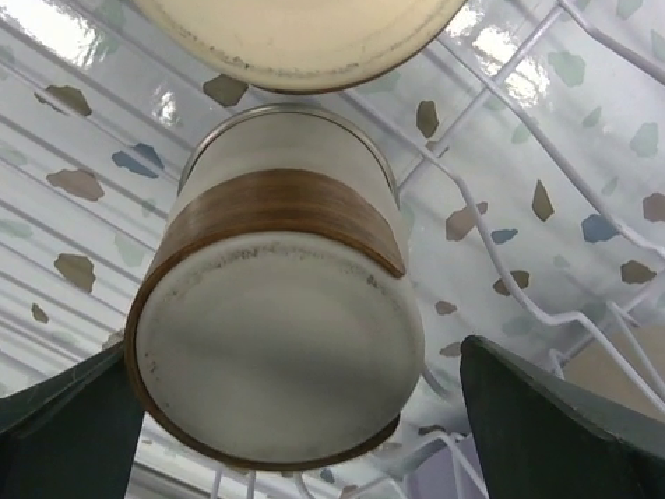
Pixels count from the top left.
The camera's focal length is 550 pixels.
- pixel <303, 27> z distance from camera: 9 cm.
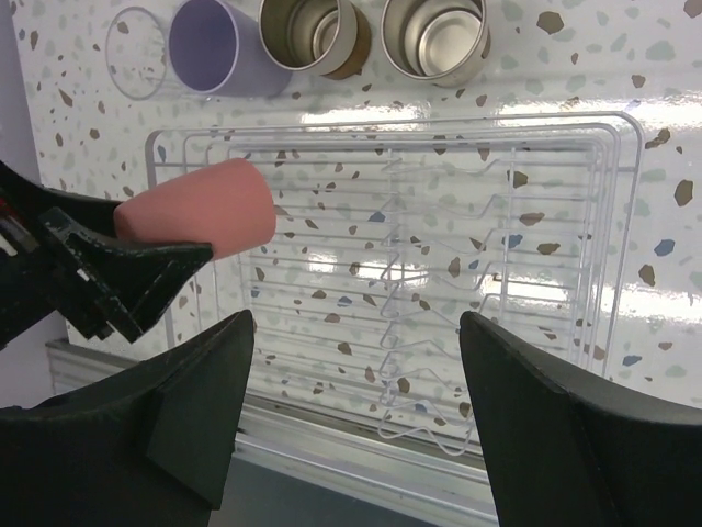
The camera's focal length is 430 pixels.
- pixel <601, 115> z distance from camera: 35 cm.
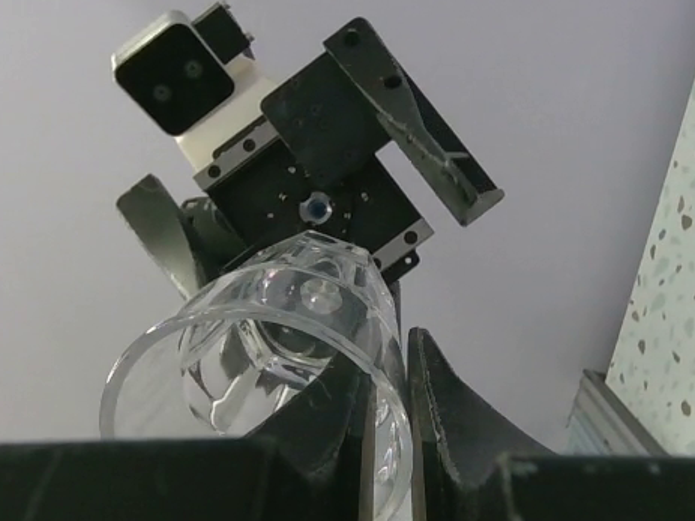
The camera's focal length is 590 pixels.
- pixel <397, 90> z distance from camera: 23 cm.
